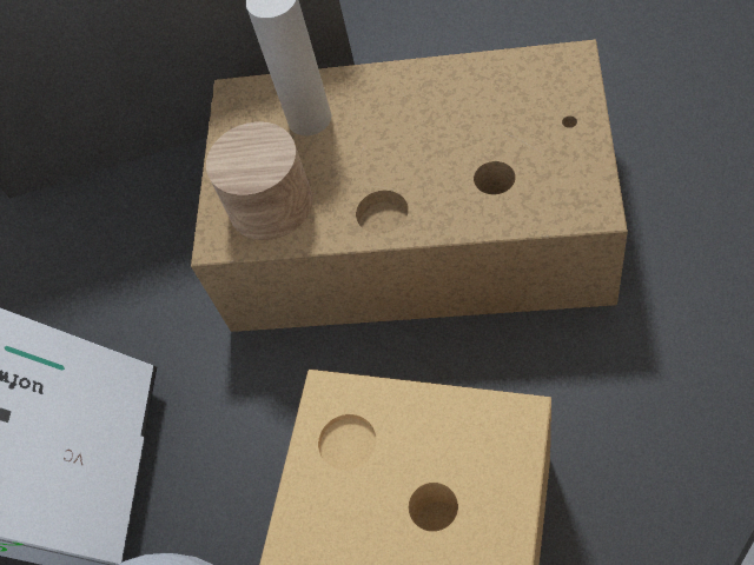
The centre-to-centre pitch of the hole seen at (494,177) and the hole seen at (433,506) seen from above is 13.3cm.
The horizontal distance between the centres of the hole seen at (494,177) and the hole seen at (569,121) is 4.0cm.
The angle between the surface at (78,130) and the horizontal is 90 deg.
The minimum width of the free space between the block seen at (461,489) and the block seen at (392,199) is 4.9cm.
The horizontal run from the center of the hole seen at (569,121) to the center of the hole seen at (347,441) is 15.7cm.
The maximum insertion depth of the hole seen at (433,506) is 2.0cm.
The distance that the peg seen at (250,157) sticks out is 3.0cm.
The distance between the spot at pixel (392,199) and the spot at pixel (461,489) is 12.5cm.
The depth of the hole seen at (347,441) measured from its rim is 0.3cm.
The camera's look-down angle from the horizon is 58 deg.
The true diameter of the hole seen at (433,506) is 1.6cm.
